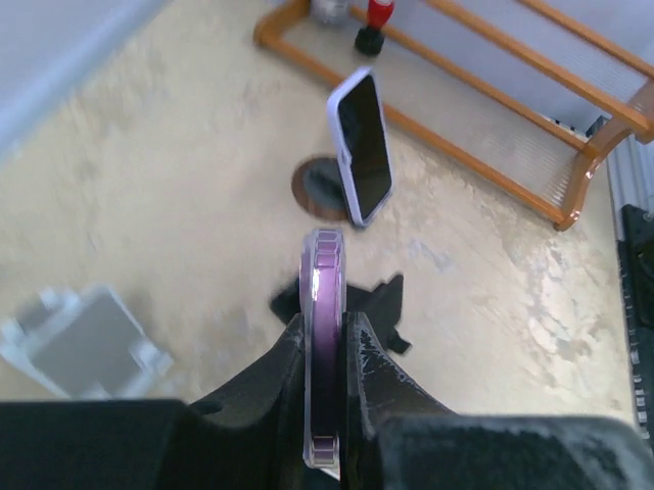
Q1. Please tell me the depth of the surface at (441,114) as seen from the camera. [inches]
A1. ~24.6 inches.

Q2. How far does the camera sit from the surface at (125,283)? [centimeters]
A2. ~40.8 centimeters.

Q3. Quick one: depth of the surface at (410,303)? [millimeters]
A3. ~460 millimeters.

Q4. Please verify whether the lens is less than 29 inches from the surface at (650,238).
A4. Yes.

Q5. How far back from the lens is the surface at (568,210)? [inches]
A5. ~21.6 inches.

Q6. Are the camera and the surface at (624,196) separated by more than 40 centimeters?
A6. Yes.

